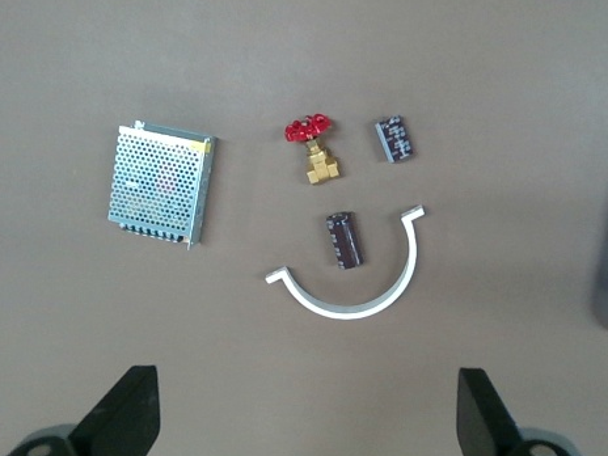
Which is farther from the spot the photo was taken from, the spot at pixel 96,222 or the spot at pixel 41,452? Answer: The spot at pixel 96,222 lies farther out.
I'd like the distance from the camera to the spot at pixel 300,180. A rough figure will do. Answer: 60 centimeters or so.
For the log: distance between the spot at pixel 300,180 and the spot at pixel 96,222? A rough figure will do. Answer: Around 26 centimeters.
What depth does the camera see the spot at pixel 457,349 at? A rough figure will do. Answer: Roughly 61 centimeters from the viewpoint.
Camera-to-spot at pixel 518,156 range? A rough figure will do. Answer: Estimated at 56 centimeters.
